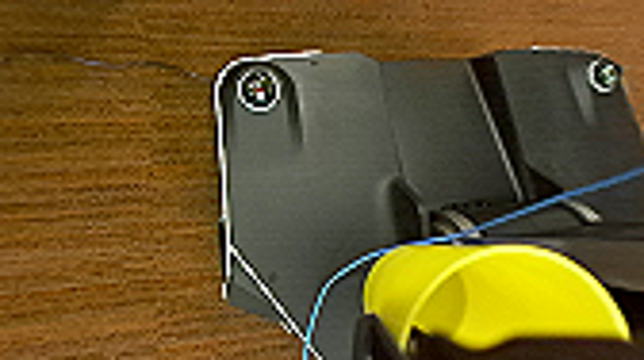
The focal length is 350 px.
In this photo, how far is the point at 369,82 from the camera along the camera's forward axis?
19.08 inches

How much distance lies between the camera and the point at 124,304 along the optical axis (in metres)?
0.65

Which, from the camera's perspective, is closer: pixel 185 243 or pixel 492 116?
pixel 492 116

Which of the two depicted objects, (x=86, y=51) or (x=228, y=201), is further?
(x=86, y=51)

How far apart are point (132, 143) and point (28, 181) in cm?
18.6

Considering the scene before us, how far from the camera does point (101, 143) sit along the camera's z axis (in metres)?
0.68

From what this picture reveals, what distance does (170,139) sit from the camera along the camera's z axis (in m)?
0.70

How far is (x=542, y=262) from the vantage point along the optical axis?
13.2 centimetres

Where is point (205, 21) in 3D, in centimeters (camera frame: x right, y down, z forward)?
(-23.9, -32.7, 71.2)

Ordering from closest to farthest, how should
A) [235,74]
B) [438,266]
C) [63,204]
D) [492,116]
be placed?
[438,266] → [235,74] → [492,116] → [63,204]

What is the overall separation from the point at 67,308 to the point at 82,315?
3.5 cm

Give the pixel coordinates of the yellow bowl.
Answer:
(488, 292)

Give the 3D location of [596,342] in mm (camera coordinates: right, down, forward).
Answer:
(66, 39, 84)

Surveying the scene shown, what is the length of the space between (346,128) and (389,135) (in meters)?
0.06

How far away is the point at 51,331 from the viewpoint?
633 mm

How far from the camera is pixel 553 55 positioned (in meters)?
0.56

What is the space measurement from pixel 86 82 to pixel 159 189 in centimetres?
24.5

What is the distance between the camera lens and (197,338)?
68.0cm
